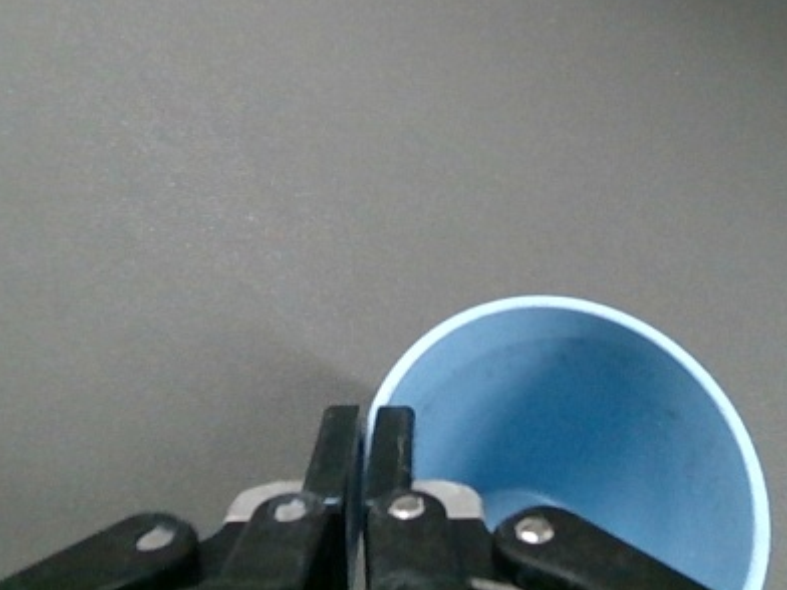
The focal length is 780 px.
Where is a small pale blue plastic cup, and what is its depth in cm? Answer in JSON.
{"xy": [549, 400], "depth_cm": 19.0}
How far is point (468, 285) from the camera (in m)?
0.290
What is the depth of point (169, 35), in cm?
33.3
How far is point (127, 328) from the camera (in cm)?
28.4
